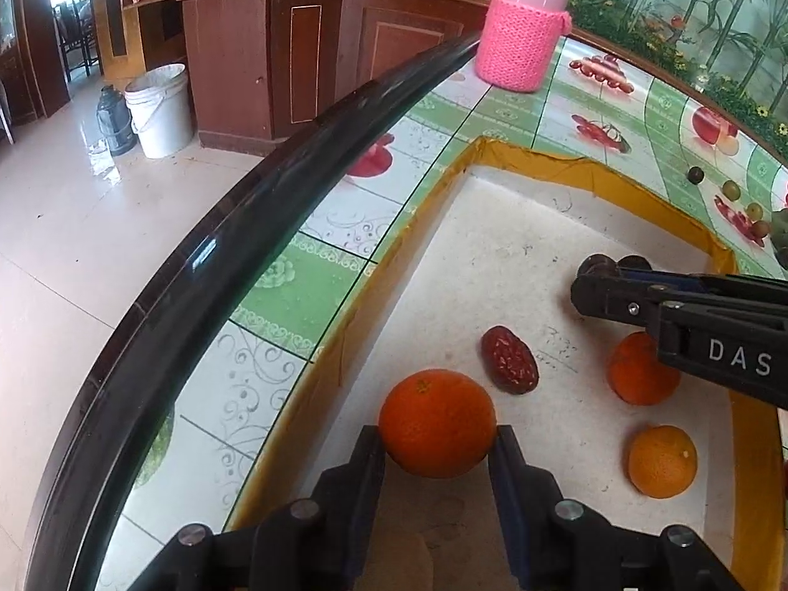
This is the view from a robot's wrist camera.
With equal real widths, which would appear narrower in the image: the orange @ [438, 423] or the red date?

The red date.

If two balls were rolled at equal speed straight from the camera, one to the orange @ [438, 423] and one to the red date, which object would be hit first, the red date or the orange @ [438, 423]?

The orange.

